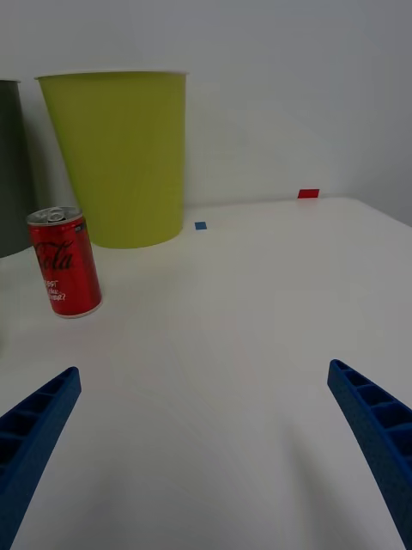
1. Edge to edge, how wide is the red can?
5.0 cm
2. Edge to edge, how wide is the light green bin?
17.2 cm
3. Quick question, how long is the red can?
11.2 cm
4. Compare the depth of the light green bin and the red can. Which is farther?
the light green bin
